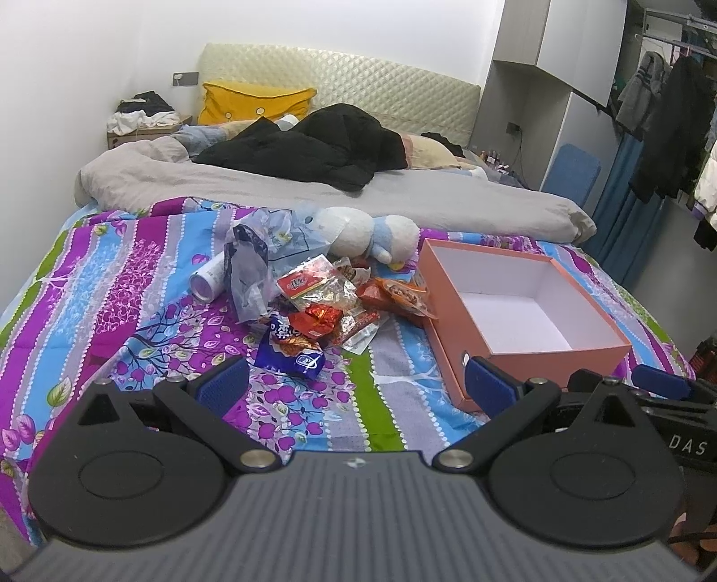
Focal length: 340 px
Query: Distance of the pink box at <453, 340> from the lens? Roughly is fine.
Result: roughly 47 cm
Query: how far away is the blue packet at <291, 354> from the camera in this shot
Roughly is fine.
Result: roughly 45 cm
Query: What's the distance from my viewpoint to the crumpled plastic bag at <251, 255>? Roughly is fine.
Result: roughly 48 cm
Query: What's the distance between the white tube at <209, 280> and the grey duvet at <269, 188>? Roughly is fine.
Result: roughly 41 cm
